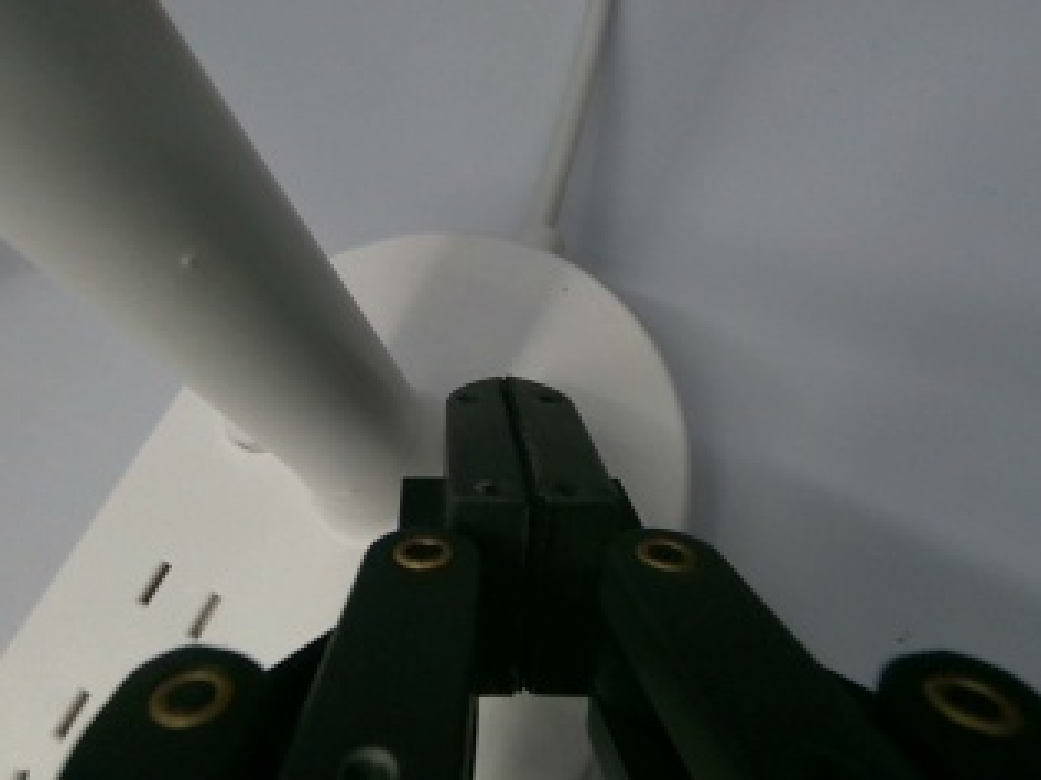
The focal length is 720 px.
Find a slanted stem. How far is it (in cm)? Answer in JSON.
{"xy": [110, 199], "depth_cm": 5.4}
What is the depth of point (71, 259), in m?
0.058
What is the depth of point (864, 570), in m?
0.122
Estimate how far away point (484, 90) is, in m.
0.198
